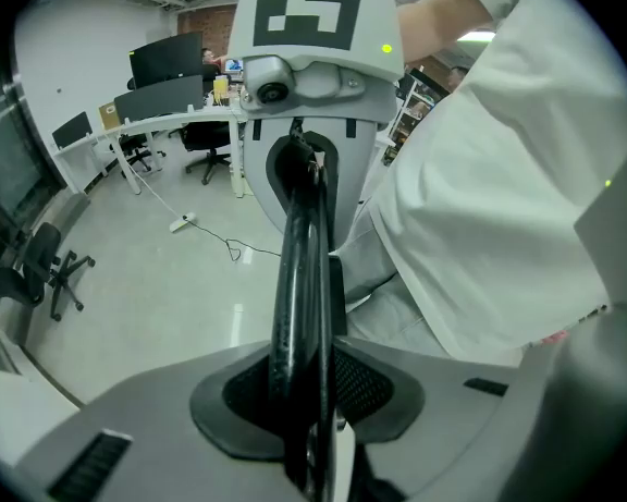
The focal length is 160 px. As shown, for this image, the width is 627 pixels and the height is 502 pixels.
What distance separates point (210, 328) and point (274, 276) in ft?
1.708

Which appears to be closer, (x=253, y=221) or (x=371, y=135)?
(x=371, y=135)

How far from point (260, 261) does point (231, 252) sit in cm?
23.2

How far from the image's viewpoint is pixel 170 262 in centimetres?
93.1

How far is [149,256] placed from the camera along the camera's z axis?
0.903 m

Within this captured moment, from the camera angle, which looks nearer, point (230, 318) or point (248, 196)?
point (230, 318)

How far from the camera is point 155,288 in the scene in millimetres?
807

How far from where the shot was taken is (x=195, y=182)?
142.5 centimetres

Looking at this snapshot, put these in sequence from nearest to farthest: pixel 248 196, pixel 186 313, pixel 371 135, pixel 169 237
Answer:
pixel 371 135 → pixel 186 313 → pixel 169 237 → pixel 248 196

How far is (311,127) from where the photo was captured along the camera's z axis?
98 mm

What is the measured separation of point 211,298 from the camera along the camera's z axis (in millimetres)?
890

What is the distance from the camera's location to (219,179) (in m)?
1.518

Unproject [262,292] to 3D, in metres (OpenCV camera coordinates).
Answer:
(-0.322, 0.265, 1.002)

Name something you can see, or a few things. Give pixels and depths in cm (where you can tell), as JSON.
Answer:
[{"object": "folding chair", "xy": [300, 276]}, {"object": "white power strip", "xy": [181, 221], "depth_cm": 113.0}, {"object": "polished pale floor", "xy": [159, 309], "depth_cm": 74.9}]

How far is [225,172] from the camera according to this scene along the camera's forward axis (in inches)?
62.73

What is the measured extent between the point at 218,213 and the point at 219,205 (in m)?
0.112

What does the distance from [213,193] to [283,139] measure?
65.37 inches

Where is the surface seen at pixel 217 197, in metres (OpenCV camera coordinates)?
(-0.896, -0.510, 1.367)
